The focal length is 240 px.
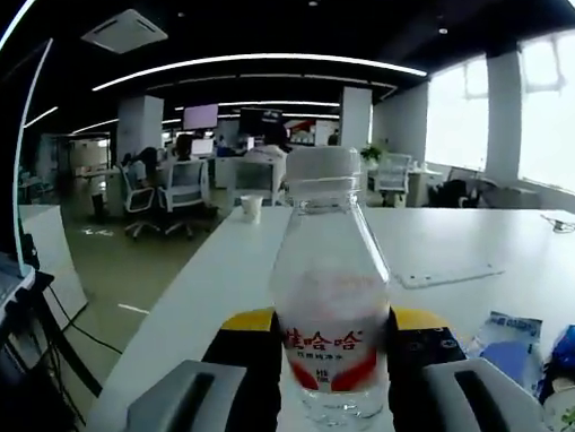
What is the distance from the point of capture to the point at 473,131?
2.537 meters

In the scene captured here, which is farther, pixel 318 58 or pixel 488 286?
pixel 318 58

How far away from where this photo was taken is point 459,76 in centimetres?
266.5

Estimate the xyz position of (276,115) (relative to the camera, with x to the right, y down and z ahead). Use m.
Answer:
(-0.186, -1.357, 3.086)

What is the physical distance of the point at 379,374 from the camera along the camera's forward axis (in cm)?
9.4

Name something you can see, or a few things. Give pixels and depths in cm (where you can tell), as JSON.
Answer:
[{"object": "clear water bottle", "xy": [331, 302]}, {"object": "white bench", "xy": [451, 251], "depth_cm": 52.4}]

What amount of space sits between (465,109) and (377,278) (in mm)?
4046

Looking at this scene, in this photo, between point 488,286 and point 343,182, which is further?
point 488,286

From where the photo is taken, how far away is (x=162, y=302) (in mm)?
361

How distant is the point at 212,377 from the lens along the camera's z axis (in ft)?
0.194

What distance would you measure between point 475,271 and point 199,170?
2635mm

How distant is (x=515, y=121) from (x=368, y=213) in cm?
267.9

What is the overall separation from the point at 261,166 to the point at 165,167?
115.0 cm

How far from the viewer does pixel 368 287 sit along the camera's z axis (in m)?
0.085

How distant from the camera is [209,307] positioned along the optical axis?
1.188 feet

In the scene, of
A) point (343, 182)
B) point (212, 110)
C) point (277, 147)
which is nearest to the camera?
point (343, 182)

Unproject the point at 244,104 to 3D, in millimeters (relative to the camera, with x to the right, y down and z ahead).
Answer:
(-1106, -2628, 5260)

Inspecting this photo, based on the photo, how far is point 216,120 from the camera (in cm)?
298.4
